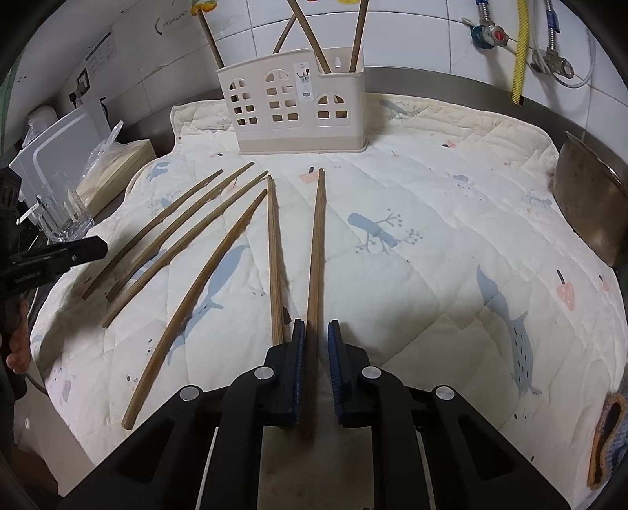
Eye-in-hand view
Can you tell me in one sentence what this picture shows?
A black gripper reaches over a quilted white cloth printed with whales and strawberries, where several wooden chopsticks lie in front of a cream plastic holder.
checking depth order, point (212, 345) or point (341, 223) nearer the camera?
Point (212, 345)
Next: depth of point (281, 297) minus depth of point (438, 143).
About -14.2cm
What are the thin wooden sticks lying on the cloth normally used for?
They look like chopsticks, which are normally used for picking up food.
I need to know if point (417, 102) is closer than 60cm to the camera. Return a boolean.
True
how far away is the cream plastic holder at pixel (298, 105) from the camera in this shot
About 24.9cm
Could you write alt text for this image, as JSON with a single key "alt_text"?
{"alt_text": "Wrist-camera view of a black two-fingered gripper above wooden chopsticks on a patterned quilted cloth, with a cream plastic holder behind them and a metal bowl to the right."}
